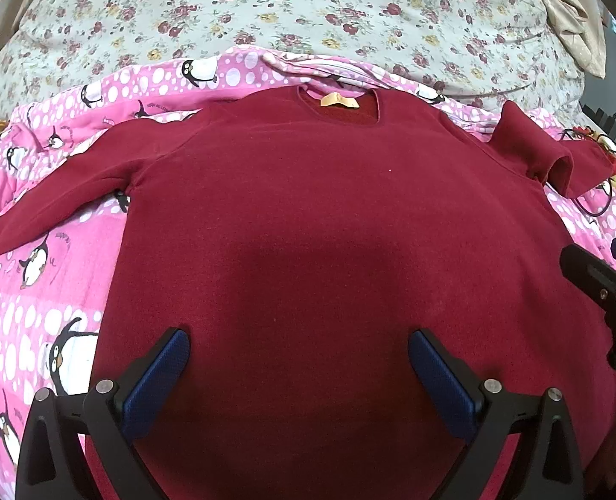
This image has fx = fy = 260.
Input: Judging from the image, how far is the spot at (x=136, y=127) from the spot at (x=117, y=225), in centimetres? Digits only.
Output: 13.9
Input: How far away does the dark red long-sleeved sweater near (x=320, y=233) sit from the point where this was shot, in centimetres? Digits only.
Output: 13.9
